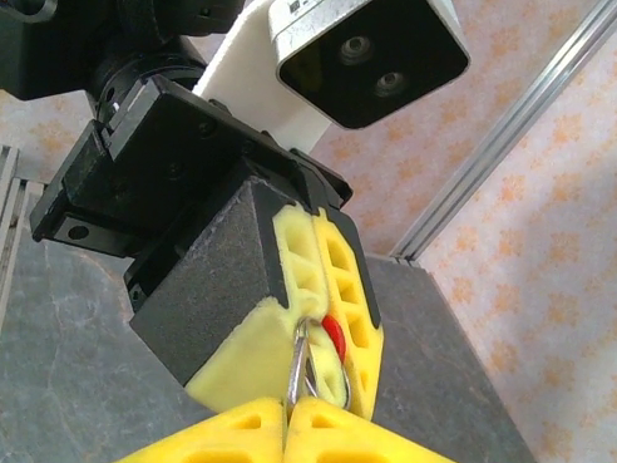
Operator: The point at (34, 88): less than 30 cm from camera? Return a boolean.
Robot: True
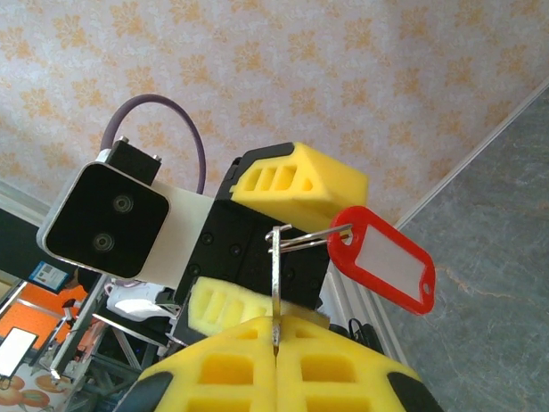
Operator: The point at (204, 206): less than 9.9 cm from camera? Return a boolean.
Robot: False
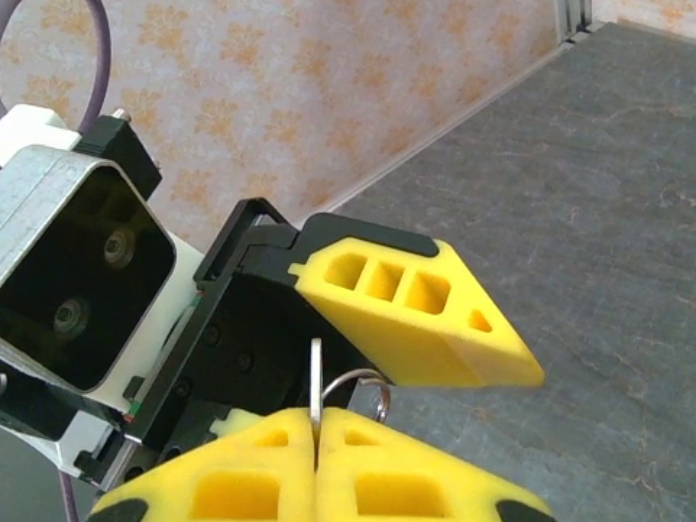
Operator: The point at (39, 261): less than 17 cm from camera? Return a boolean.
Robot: True
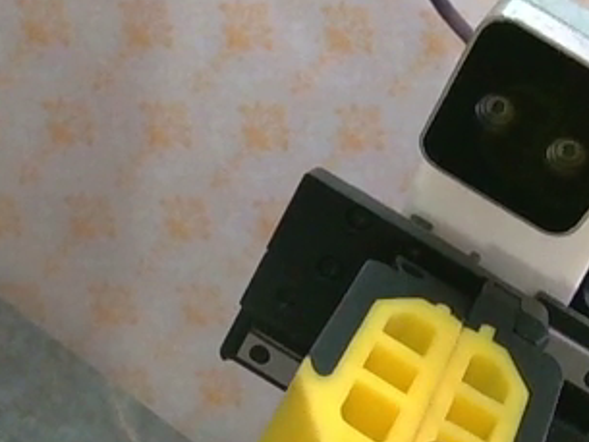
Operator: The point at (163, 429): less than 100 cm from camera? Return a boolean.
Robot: True
